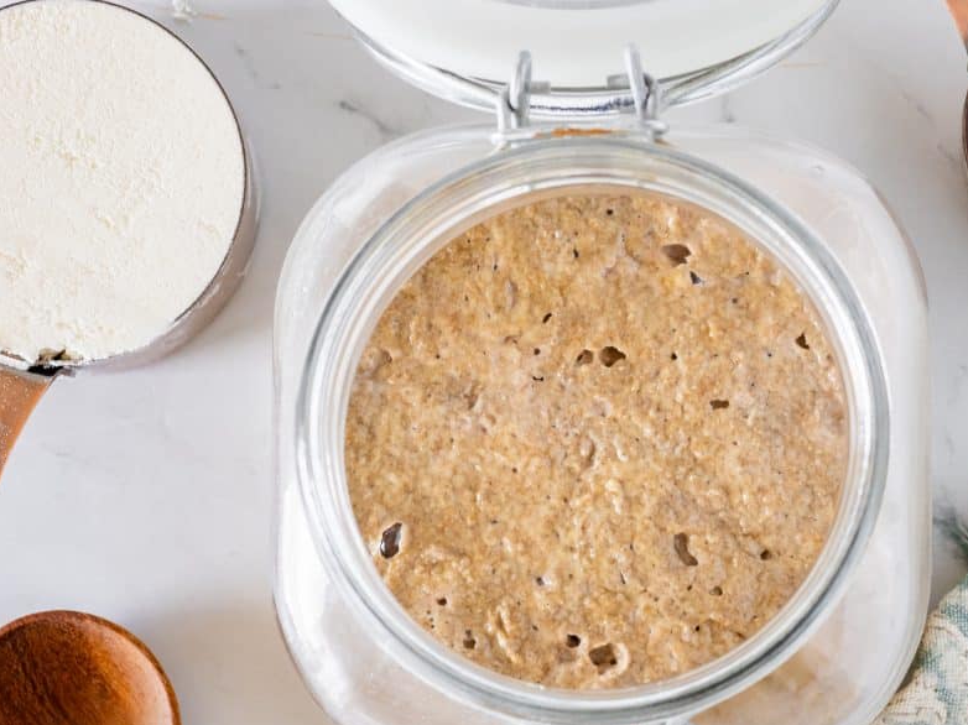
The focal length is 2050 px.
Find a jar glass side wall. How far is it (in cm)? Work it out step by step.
Pixel: (743, 718)
Endpoints: (281, 494), (925, 469)
Size in pixels = √((925 - 281)² + (494 - 469)²) = 644 px
True size ≈ 11.8 cm
Distance from the camera = focal length × true size / size in pixels = 2050 × 11.8 / 644 = 37.6 cm
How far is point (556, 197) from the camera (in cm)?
35.1
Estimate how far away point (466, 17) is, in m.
0.336
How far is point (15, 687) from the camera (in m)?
0.422
